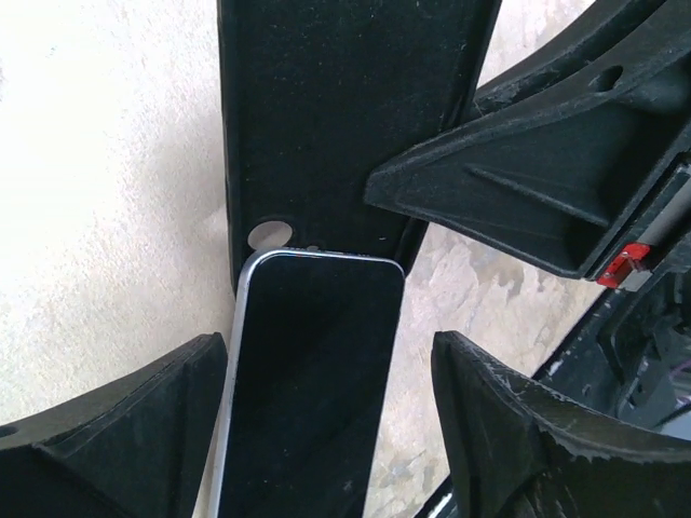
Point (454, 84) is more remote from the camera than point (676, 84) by 3.0 centimeters.
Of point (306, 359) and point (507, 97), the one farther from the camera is point (306, 359).
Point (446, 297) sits 24.4 centimeters from the camera.
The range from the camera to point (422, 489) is 23.9 centimeters.
